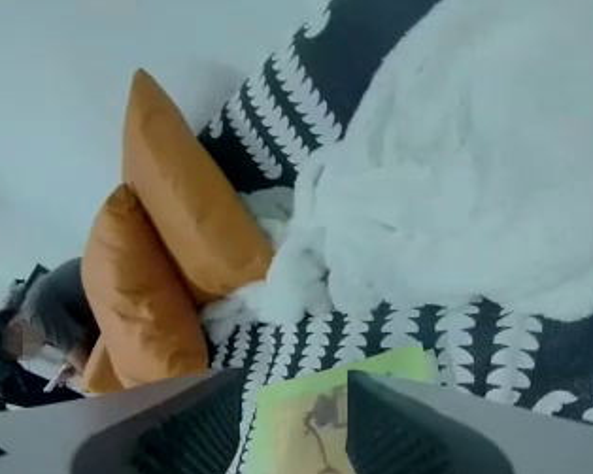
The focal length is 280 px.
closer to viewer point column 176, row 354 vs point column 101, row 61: point column 176, row 354
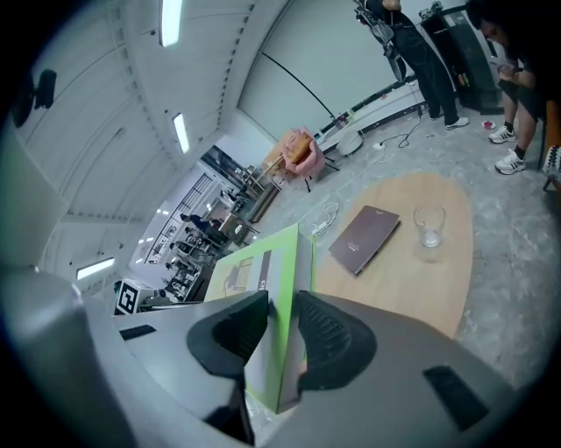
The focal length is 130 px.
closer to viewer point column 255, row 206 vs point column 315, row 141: point column 315, row 141
